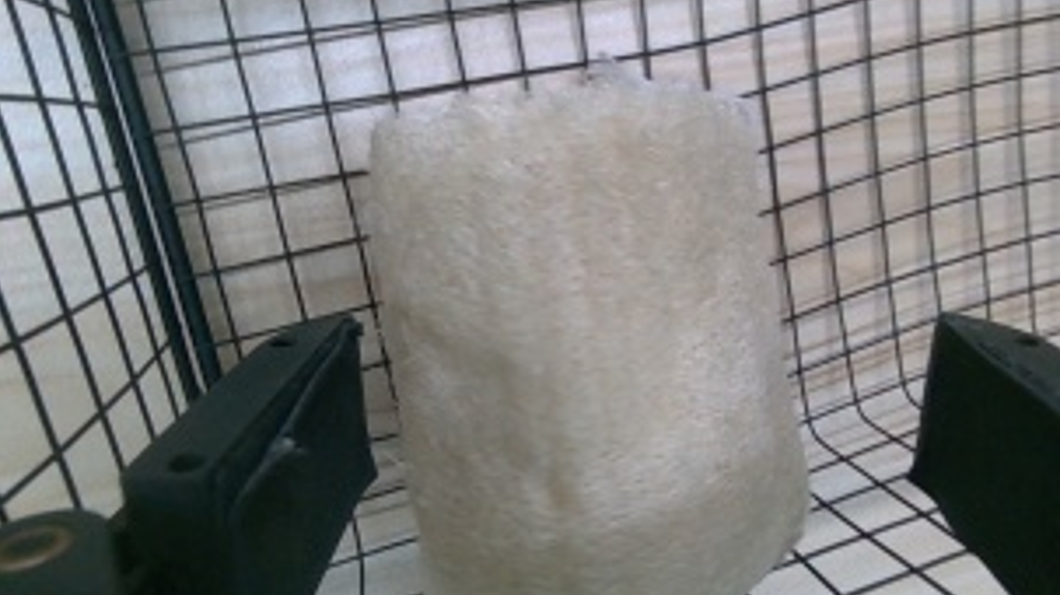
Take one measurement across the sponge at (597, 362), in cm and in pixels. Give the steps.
Physical size ≈ 5.5 cm
Endpoints: (400, 393), (777, 334)
Apparent size = √((777 - 400)² + (393 - 334)²) = 382 px
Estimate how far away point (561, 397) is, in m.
0.100
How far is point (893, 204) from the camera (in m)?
0.177
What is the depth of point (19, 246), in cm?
13.4
